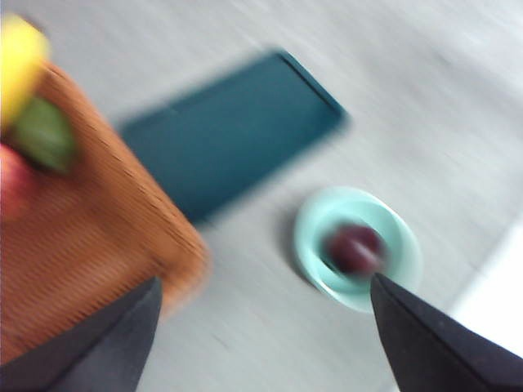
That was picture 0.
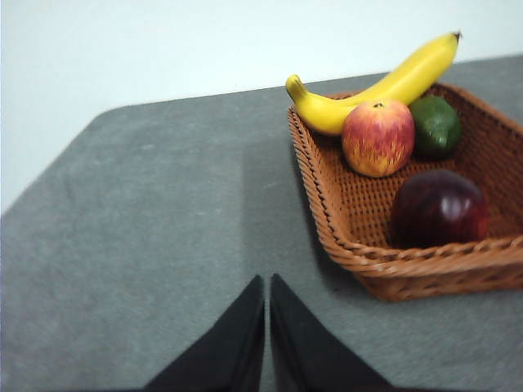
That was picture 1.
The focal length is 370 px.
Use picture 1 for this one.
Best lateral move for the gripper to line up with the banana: right.
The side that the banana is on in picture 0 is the left.
